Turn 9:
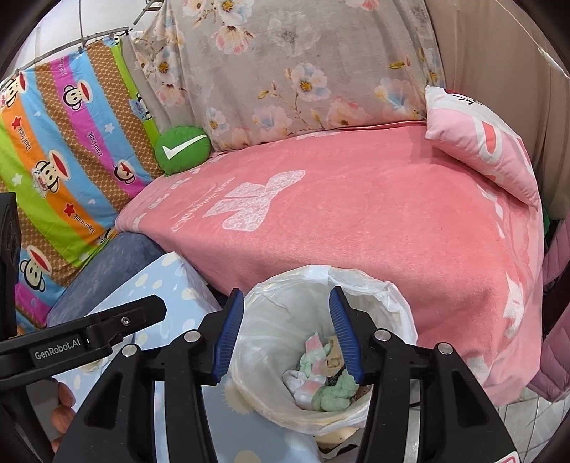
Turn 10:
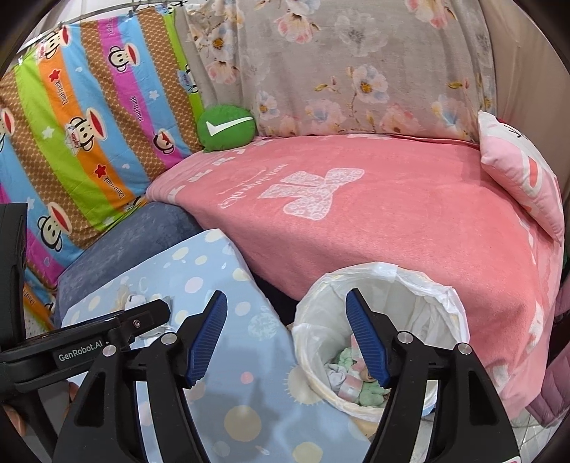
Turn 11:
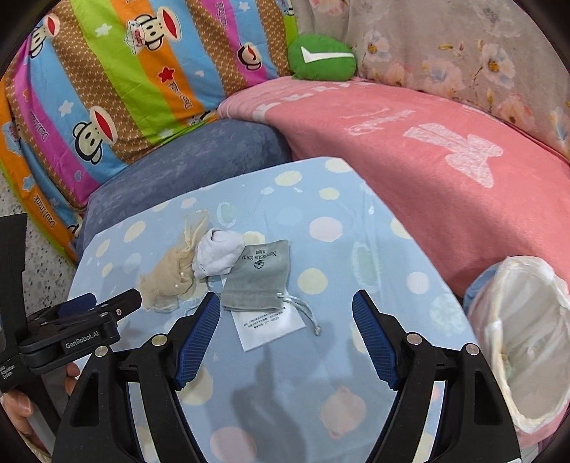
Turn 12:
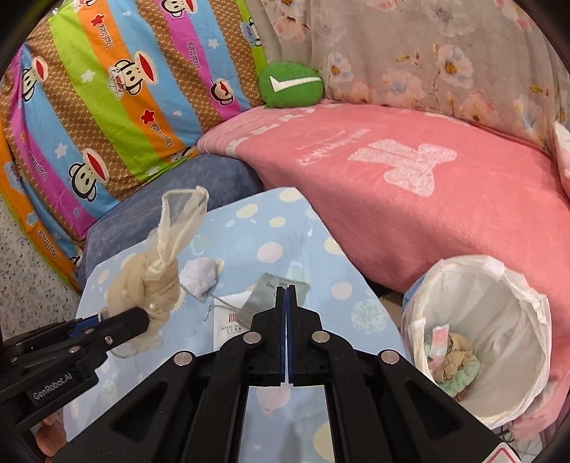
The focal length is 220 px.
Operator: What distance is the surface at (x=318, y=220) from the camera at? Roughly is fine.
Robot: 42 cm.
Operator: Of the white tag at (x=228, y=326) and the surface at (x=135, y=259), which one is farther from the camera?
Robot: The white tag at (x=228, y=326).
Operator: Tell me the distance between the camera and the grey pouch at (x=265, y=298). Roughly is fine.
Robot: 31 cm.
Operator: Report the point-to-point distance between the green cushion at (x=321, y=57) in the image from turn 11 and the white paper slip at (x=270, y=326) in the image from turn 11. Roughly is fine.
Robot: 118 cm.
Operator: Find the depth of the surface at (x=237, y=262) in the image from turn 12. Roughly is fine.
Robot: 38 cm.
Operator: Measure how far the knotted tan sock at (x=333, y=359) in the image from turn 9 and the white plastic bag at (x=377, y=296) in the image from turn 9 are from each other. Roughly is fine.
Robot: 19 cm.
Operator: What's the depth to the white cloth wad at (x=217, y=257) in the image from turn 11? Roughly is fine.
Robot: 25 cm.
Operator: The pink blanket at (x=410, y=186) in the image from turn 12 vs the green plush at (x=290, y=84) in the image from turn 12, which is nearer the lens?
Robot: The pink blanket.
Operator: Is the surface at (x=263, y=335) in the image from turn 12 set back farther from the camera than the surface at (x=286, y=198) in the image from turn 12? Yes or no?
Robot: No.
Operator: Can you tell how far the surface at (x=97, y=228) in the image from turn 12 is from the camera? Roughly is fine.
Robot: 67 cm.
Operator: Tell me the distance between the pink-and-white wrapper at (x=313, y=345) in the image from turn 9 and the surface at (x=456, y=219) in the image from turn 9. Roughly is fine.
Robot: 37 cm.
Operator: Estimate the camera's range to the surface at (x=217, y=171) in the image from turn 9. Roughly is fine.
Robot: 88 cm.
